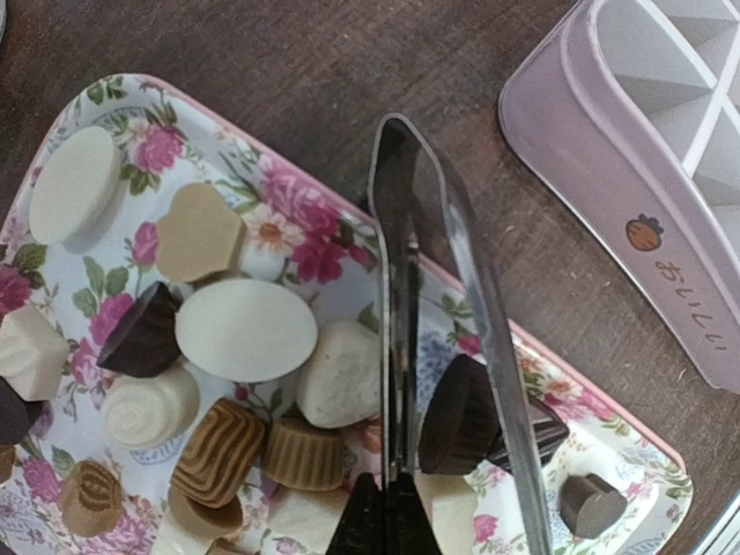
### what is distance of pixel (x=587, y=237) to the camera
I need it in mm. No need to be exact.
127

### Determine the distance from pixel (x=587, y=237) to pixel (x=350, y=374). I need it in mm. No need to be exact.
96

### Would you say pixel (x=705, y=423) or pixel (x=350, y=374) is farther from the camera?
pixel (x=705, y=423)

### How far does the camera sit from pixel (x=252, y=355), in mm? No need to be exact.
98

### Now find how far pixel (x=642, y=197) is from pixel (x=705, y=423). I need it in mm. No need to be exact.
144

